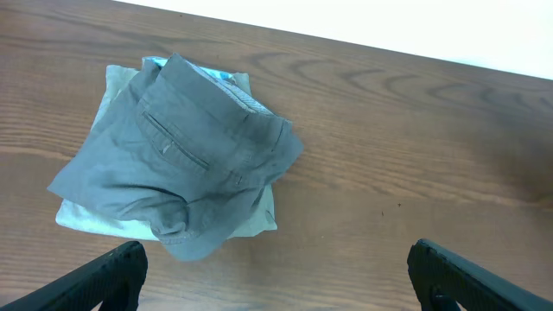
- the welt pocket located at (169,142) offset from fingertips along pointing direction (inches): 11.2
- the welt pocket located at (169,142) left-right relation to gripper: left
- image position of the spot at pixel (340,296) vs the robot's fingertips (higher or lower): lower
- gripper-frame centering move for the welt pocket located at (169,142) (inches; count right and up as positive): (-5.9, -3.2)
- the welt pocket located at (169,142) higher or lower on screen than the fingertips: higher
